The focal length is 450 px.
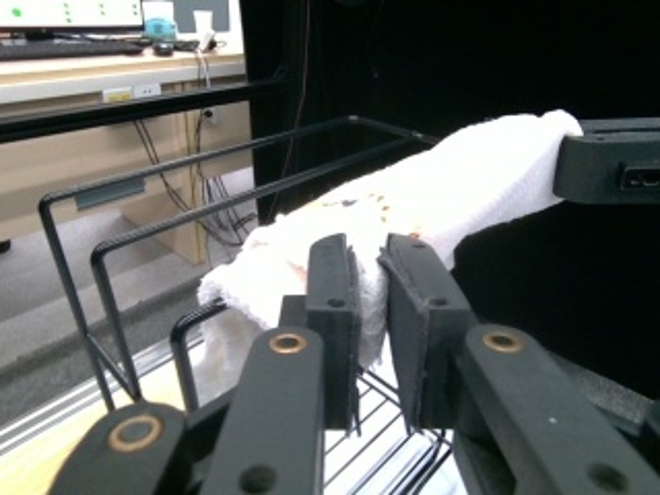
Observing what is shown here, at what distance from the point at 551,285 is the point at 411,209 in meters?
1.191

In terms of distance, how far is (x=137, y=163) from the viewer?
1.373 metres

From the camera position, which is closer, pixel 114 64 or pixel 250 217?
pixel 114 64

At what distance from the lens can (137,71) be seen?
1238 mm

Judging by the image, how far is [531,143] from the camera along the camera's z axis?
0.159 m

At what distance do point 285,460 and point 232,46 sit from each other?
5.627ft

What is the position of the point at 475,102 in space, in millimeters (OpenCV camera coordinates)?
(366, -366, 1133)

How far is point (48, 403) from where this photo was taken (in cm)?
113.8

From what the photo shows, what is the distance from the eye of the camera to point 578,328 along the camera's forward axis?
117.0cm

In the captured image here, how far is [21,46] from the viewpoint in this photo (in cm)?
122.1

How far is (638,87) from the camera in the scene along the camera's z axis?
88.5 centimetres

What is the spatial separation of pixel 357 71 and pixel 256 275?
1.343 m

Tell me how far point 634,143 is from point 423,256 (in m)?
0.108

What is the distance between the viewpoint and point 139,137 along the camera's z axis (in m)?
1.340

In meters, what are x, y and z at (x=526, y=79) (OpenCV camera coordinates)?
(0.450, -0.384, 1.028)

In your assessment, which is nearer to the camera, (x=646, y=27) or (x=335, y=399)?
(x=335, y=399)

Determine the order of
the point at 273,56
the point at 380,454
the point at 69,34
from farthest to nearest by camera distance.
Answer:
1. the point at 69,34
2. the point at 273,56
3. the point at 380,454
